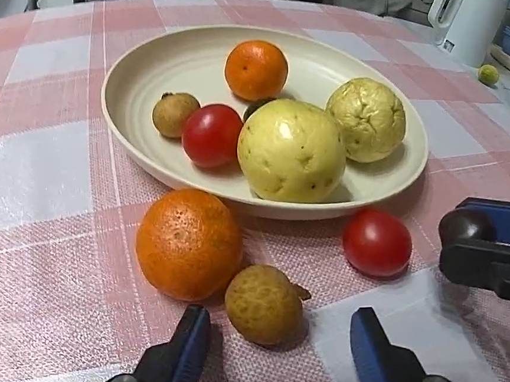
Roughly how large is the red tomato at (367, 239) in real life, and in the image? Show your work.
Physical size ≈ 3.3 cm
Edge pixels: (344, 228), (410, 261)
Size in pixels = √((410 − 344)² + (261 − 228)²) = 74 px
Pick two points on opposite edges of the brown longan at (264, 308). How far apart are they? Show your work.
Physical size ≈ 2.6 cm
Edge pixels: (243, 337), (288, 278)
Size in pixels = √((288 − 243)² + (337 − 278)²) = 74 px
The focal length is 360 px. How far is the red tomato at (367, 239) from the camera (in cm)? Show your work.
Depth = focal length × physical size / size in pixels = 360 × 3.3 / 74 = 16.1 cm
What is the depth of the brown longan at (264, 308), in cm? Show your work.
Depth = focal length × physical size / size in pixels = 360 × 2.6 / 74 = 12.6 cm
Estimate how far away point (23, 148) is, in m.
0.171
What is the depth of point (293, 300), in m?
0.122
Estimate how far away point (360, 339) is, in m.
0.110
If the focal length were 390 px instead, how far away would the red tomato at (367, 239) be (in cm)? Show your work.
Depth = focal length × physical size / size in pixels = 390 × 3.3 / 74 = 17.4 cm
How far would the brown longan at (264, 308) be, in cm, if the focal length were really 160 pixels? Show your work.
Depth = focal length × physical size / size in pixels = 160 × 2.6 / 74 = 5.6 cm
